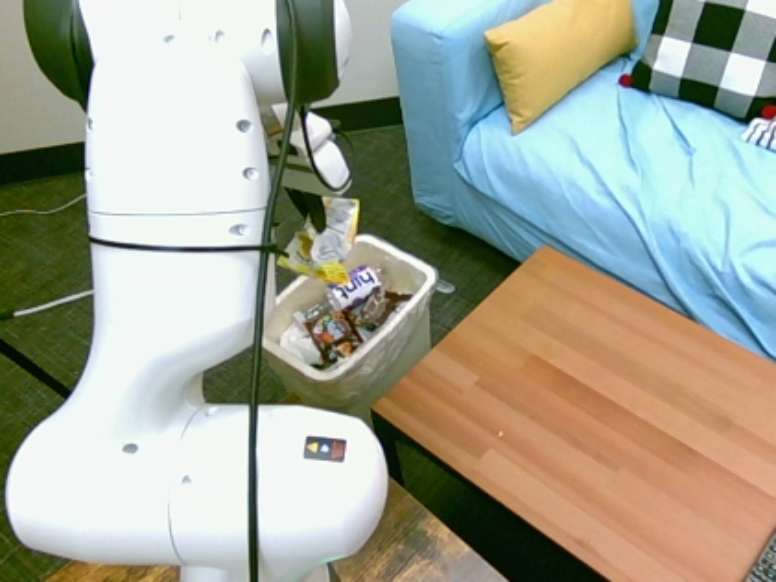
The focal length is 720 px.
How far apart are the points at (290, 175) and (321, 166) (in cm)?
9.1
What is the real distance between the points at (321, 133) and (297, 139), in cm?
3.6
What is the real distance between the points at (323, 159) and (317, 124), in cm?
4.8
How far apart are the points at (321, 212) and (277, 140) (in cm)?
17.7
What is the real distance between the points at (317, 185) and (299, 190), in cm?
6.8
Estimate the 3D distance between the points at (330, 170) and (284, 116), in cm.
13.3
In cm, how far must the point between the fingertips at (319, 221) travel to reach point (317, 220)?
1.7
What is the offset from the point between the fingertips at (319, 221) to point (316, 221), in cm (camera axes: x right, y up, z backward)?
-0.2, -0.2, 1.9
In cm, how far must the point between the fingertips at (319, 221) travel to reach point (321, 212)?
2.1
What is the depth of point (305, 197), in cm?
109.4
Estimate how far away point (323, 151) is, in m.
0.991
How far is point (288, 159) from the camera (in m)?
1.033
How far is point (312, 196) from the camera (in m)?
1.096
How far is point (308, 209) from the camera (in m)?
1.112
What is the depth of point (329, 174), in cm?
100.1
